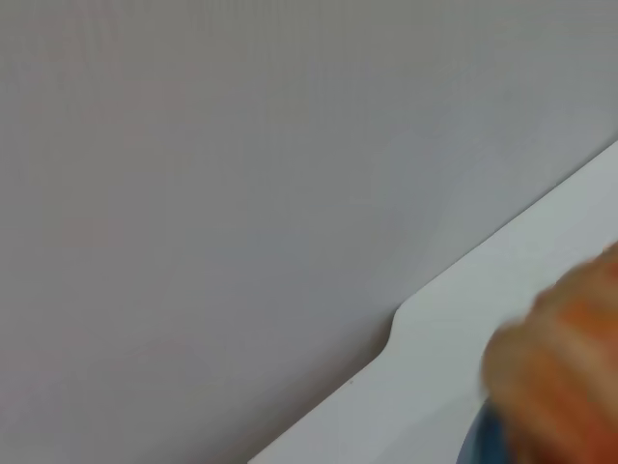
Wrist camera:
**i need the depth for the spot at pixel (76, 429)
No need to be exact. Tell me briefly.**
About 30 centimeters from the camera.

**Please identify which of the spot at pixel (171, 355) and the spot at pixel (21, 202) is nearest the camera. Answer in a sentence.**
It looks like the spot at pixel (21, 202) is nearer.

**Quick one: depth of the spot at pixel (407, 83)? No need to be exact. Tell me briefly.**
Close to 36 centimeters.

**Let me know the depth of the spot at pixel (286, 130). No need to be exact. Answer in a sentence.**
Its depth is about 31 centimeters.

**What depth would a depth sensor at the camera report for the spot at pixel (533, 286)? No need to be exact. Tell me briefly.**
Approximately 47 centimeters.

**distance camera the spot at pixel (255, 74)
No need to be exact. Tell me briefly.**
About 28 centimeters.

